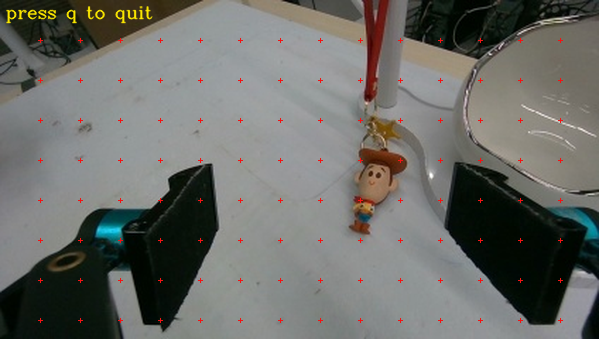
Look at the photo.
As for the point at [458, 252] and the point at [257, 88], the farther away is the point at [257, 88].
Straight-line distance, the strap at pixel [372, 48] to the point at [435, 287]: 7.3 in.
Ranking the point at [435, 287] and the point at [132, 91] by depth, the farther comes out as the point at [132, 91].
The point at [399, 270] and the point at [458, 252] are 1.8 in apart.
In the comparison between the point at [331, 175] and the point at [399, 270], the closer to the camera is the point at [399, 270].
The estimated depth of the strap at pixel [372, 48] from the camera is 9.7 in.
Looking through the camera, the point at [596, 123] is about 8.9 in away.
